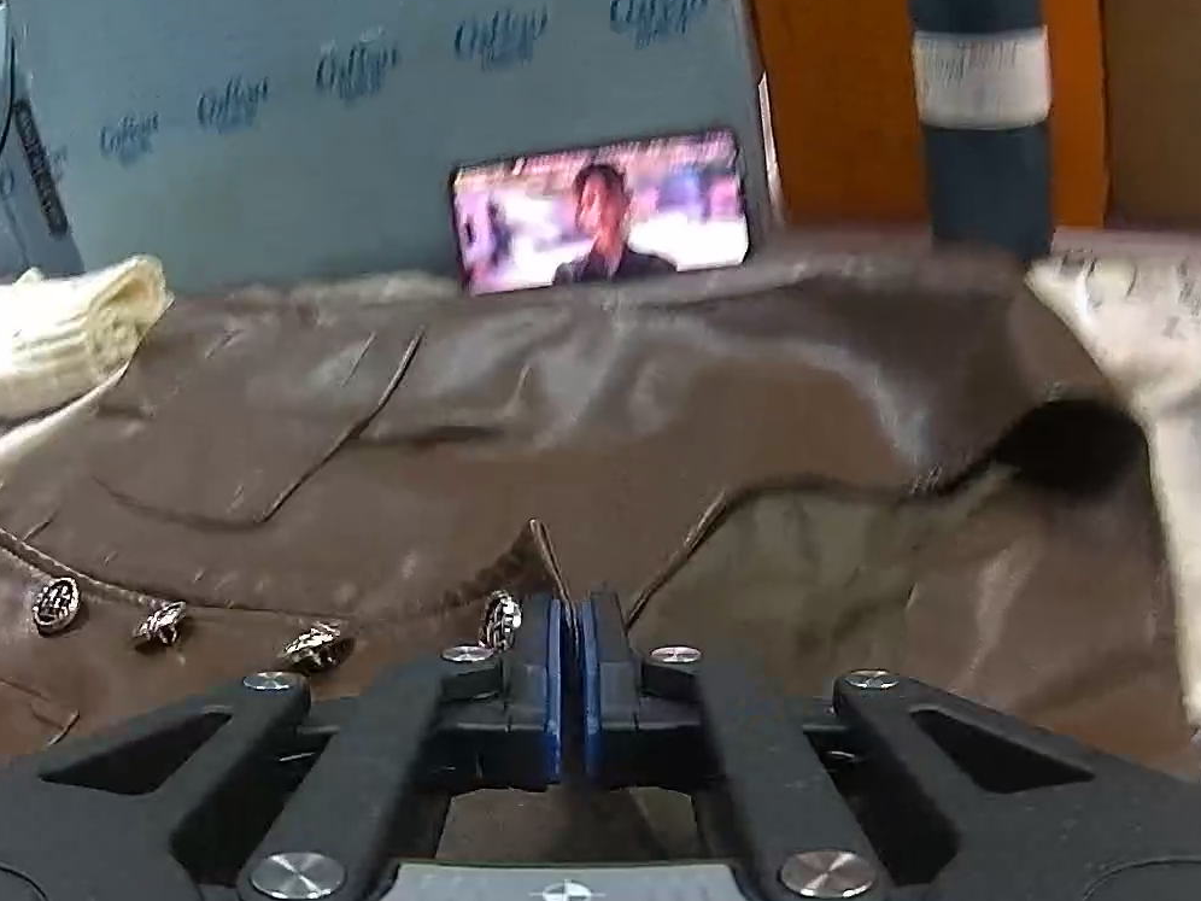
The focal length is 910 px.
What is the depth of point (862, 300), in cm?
31.2
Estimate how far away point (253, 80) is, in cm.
50.6
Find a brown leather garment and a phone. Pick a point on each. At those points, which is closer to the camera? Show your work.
Brown leather garment: pixel (821, 463), depth ≈ 26.1 cm
Phone: pixel (627, 208), depth ≈ 48.8 cm
Depths: 26.1 < 48.8
Closer: brown leather garment
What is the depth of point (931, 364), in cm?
27.8
